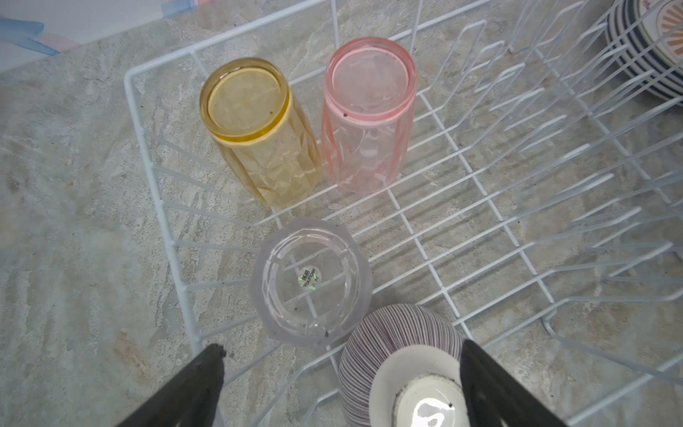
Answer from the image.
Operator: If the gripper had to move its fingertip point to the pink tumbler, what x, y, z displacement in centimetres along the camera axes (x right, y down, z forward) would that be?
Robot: (2.2, -11.8, 6.1)
